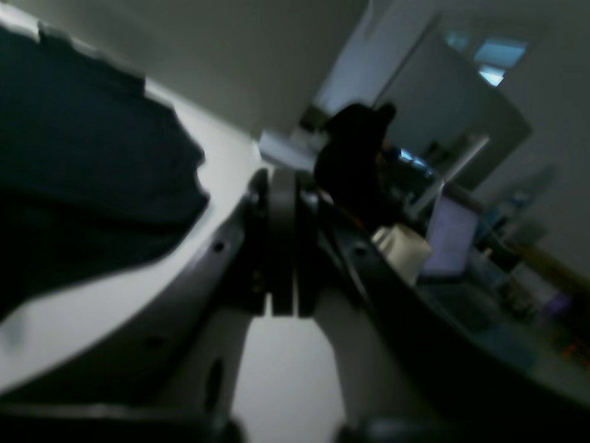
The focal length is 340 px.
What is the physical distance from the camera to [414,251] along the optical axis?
1.950ft

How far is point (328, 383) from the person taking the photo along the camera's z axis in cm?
32.6

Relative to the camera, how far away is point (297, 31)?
0.76m

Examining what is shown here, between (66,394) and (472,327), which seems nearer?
(66,394)

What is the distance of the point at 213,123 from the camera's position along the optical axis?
2.575 ft

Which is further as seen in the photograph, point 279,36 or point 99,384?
point 279,36

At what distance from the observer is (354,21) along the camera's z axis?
776mm

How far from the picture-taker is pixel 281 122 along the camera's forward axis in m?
0.86

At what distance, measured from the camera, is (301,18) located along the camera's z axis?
0.75 m

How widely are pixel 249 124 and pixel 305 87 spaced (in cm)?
16.5

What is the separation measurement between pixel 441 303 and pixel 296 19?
0.68 metres

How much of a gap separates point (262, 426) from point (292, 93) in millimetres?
743

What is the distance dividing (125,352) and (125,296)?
0.26 meters

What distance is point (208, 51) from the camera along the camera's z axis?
0.74 metres

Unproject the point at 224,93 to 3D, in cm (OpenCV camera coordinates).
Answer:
(-16.6, -30.0, 79.0)

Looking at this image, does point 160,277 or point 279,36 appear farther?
point 279,36

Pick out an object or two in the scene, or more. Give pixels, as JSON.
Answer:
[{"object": "T-shirt", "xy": [17, 154]}]

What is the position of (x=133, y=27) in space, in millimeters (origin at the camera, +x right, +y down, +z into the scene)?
(-331, -396, 682)
